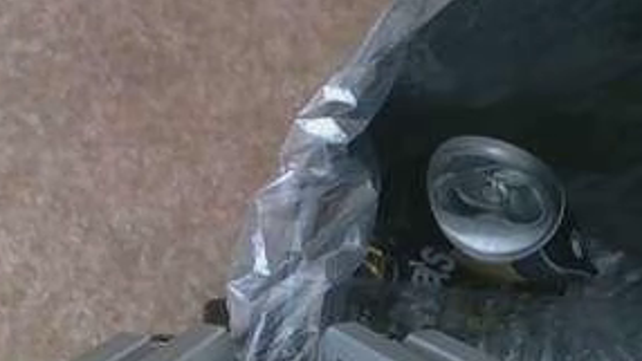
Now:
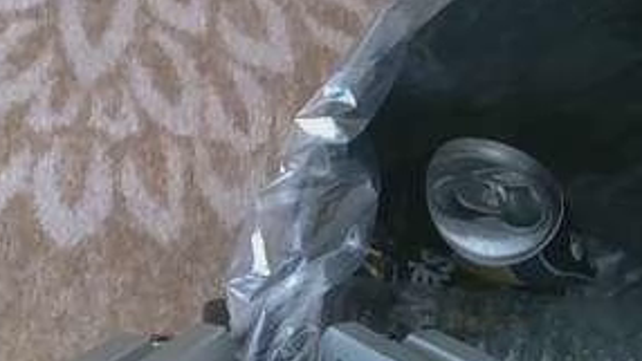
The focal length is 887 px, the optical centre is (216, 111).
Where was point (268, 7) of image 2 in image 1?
out of view
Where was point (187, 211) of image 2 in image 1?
out of view
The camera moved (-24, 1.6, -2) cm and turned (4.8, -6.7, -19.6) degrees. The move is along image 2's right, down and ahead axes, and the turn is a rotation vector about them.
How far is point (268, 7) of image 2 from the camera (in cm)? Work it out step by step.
Same point in image 1: out of view, so can't triangulate
Depth by eye ≈ 50.7 cm
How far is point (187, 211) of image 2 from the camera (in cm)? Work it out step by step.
Same point in image 1: out of view, so can't triangulate
Depth by eye ≈ 46.0 cm
